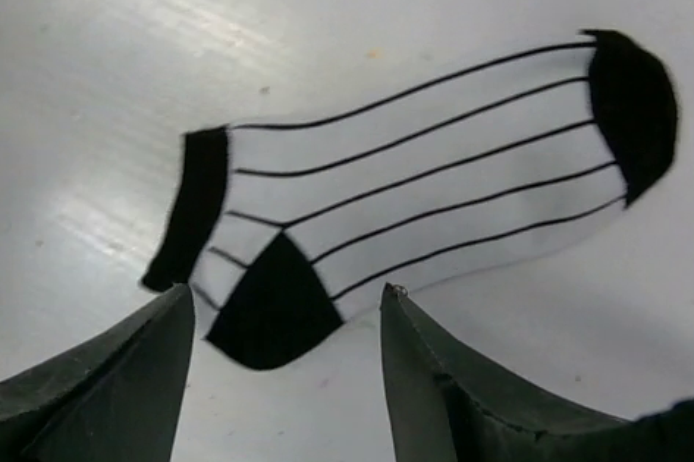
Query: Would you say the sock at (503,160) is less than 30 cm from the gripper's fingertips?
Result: Yep.
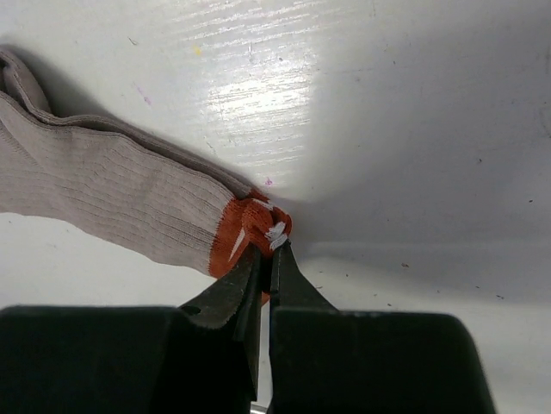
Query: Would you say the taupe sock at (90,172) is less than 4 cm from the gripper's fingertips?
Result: Nope.
